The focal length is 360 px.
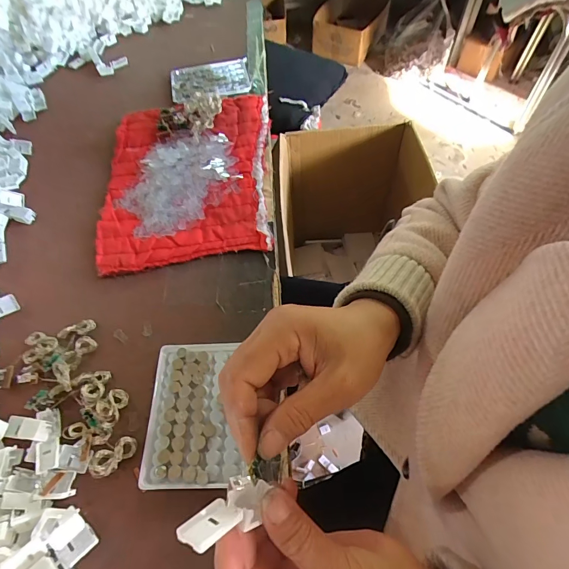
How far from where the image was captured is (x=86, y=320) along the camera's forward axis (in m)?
0.395

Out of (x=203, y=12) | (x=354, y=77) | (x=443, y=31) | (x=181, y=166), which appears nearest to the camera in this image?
(x=181, y=166)

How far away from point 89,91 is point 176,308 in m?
0.509

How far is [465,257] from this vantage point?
0.230 metres

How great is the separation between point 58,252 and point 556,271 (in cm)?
50.9

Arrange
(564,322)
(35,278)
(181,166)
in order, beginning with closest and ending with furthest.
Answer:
(564,322)
(35,278)
(181,166)

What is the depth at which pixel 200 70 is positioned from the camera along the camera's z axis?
2.075 feet

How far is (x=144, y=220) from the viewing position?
46.2cm

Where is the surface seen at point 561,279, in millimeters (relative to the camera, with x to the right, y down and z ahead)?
(128, -2, 167)

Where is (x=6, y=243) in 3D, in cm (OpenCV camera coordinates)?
(-35.5, -5.2, 46.4)

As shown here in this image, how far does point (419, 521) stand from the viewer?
0.308 m

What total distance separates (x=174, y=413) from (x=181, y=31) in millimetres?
797

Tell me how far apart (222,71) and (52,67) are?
0.333 meters

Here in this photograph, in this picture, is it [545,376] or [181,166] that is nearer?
[545,376]

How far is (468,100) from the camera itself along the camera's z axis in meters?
1.693

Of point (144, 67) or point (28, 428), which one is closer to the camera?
point (28, 428)

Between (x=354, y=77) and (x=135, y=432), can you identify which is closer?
(x=135, y=432)

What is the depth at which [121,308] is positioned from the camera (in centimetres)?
40.8

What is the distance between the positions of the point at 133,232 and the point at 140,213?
31 millimetres

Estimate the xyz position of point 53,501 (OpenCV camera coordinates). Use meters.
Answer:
(-0.191, 0.180, 0.301)

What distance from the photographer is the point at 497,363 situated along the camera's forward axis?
0.185 metres

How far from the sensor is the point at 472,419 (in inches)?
7.86

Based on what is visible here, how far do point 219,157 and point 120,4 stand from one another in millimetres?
533
